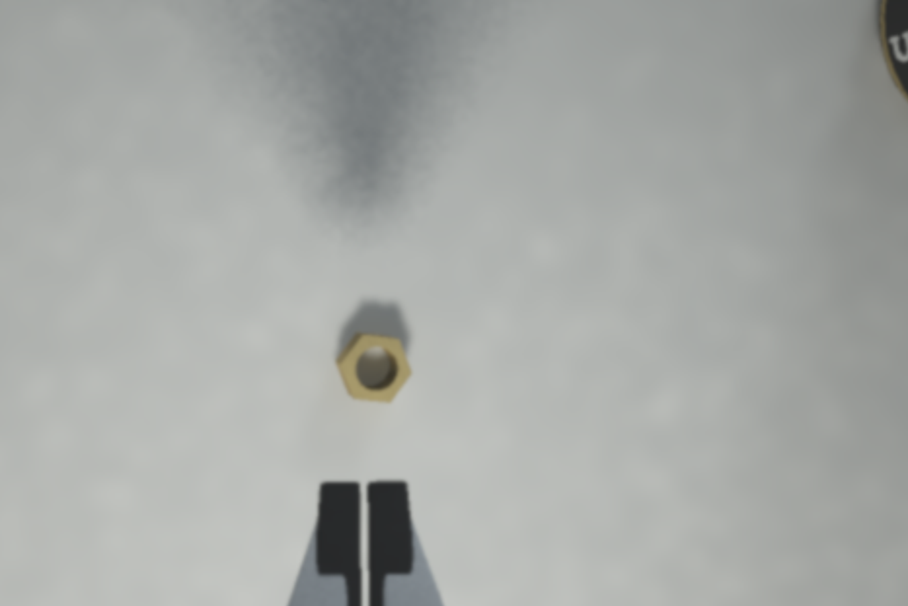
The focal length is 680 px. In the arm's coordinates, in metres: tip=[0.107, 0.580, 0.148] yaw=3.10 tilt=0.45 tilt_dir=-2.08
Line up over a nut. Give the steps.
Nut: pixel (392, 377)
Going straight down, the gripper lands at: (312, 433)
Gap right in the picture ≈ 0.020 m
Gap up in the picture ≈ 0.015 m
Picture right, in the arm's axes = (cos(yaw), sin(yaw)) = (cos(3.10), sin(3.10)) = (-0.999, 0.042)
Picture up, in the arm's axes = (-sin(yaw), cos(yaw)) = (-0.042, -0.999)
Move = gap right × picture right + gap up × picture up = 0.020 × (-0.999, 0.042) + 0.015 × (-0.042, -0.999) = (-0.021, -0.014) m
Target = tip + move = (0.107, 0.580) + (-0.021, -0.014) = (0.086, 0.566) m
Length of the move = √((-0.021)² + (-0.014)²) = 0.025 m
Lined up before moving (within 0.02 m)? 0.025 ≥ 0.02, so no
